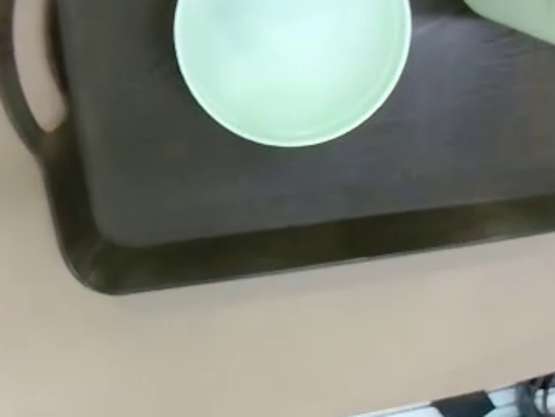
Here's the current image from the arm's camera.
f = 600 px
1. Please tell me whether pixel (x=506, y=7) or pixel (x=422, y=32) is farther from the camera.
pixel (x=422, y=32)
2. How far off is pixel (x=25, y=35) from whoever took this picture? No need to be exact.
12 inches
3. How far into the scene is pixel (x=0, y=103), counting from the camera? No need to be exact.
12 inches
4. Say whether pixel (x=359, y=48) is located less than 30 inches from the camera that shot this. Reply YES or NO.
YES
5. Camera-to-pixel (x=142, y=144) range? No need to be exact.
13 inches
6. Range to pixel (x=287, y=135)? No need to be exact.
13 inches
